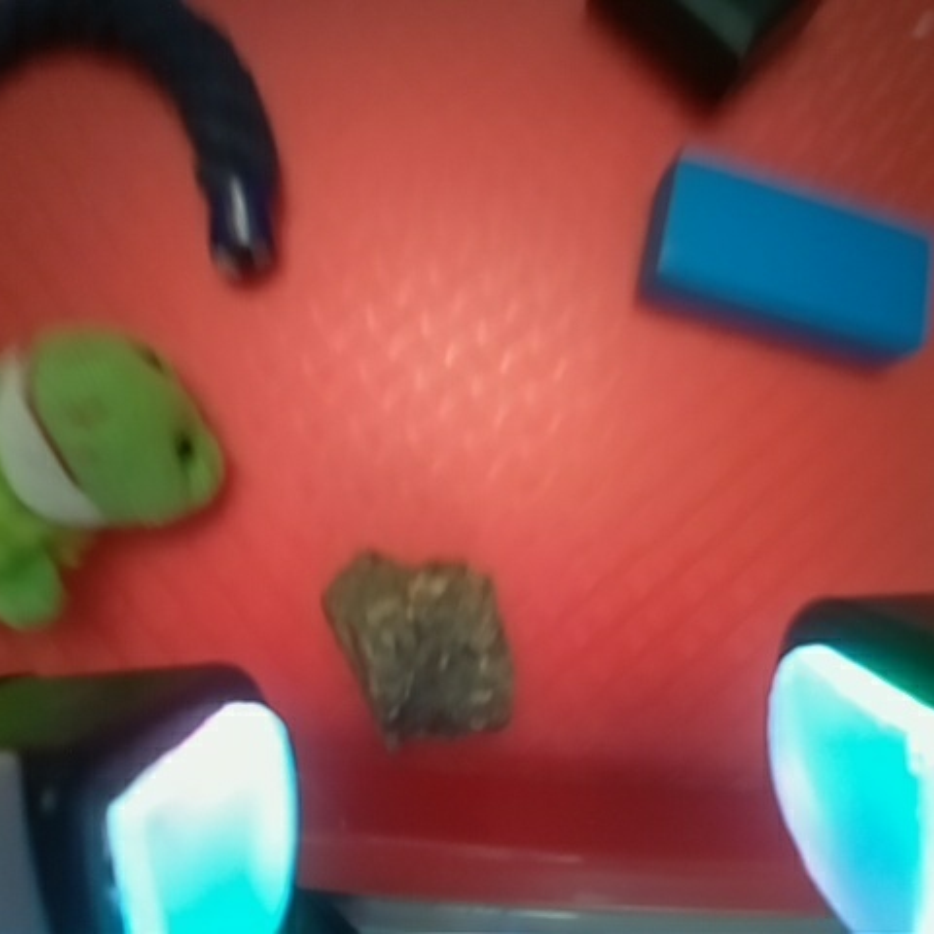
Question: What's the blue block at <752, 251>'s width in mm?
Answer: 28 millimeters.

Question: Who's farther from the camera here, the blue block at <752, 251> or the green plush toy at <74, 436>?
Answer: The blue block.

